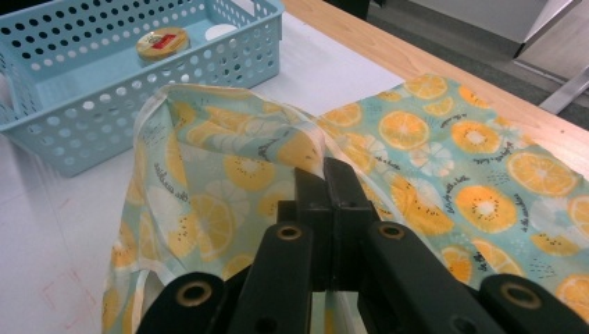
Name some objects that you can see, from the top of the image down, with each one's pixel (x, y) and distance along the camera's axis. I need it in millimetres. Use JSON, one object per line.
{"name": "round yellow container", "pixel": [153, 46], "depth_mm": 399}
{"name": "blue plastic basket", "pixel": [78, 84], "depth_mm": 397}

